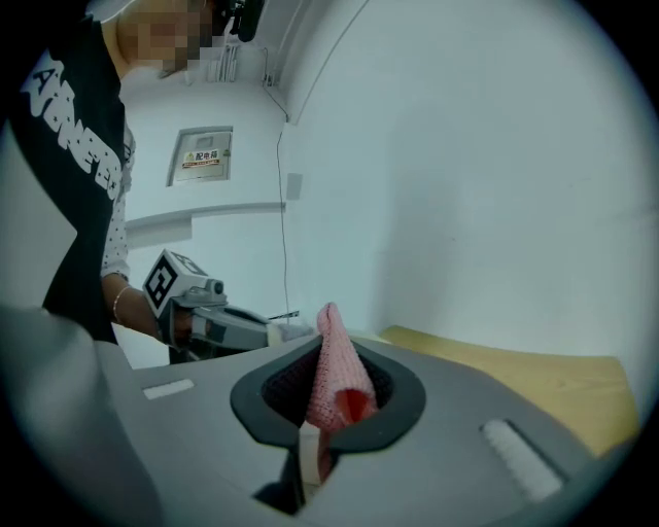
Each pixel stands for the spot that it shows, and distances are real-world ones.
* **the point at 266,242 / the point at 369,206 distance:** 0.79 meters.
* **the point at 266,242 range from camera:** 1.04 meters.
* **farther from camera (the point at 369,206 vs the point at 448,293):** The point at 369,206.
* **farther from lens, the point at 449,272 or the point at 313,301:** The point at 313,301.
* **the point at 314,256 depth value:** 0.93 meters.
